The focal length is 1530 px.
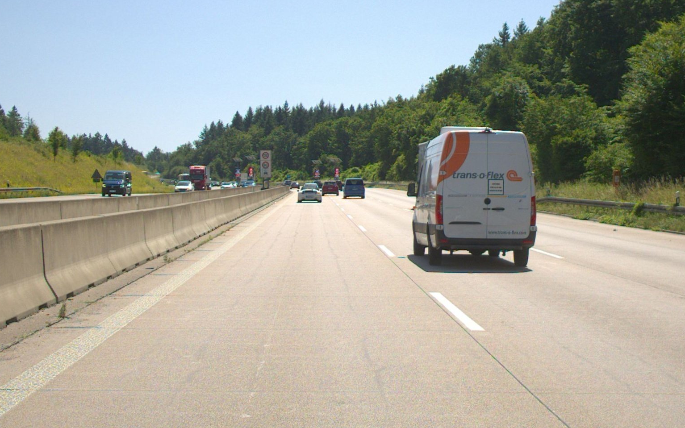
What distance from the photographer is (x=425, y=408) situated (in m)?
11.1

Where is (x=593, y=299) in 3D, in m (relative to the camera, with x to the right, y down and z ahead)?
(3.63, 1.22, 22.08)

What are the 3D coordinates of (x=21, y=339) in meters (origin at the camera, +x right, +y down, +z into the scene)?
(-3.28, 1.28, 15.65)

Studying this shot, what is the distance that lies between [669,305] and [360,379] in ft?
30.4

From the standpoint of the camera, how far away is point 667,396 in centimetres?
1192

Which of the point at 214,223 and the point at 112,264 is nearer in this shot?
the point at 112,264

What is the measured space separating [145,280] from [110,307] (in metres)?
5.58

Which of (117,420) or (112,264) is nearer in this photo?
(117,420)

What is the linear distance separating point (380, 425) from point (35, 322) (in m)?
7.85

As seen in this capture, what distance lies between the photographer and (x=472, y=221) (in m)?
27.3

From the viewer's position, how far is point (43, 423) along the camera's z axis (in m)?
10.3

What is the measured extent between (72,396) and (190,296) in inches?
404

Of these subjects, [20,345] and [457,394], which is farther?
[20,345]

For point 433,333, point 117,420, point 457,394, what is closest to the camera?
point 117,420

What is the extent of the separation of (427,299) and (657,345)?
6.23 m

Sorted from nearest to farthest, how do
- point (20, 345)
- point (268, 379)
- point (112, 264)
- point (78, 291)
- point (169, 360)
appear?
point (268, 379) < point (169, 360) < point (20, 345) < point (78, 291) < point (112, 264)

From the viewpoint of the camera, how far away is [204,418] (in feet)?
34.8

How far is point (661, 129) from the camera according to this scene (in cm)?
7582

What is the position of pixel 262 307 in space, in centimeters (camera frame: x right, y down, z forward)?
(-105, 123, 2021)

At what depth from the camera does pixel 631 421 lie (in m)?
10.5

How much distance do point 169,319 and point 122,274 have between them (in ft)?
21.0

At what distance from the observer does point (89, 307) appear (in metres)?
19.9

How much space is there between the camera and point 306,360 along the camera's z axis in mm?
14173
